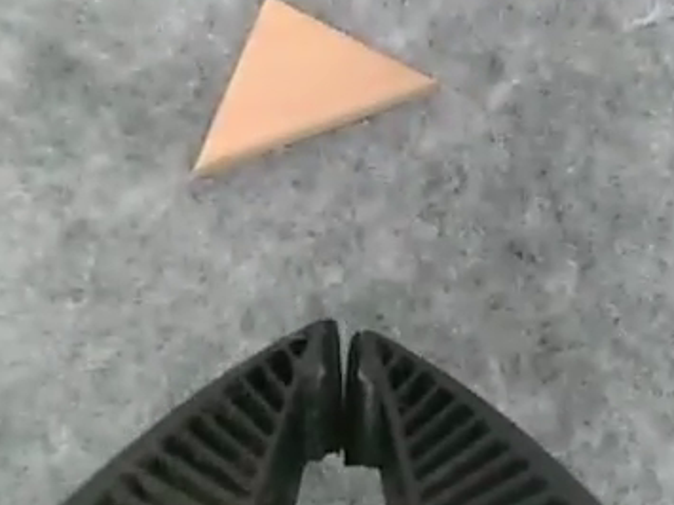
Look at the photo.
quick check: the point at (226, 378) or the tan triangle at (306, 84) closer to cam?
point at (226, 378)

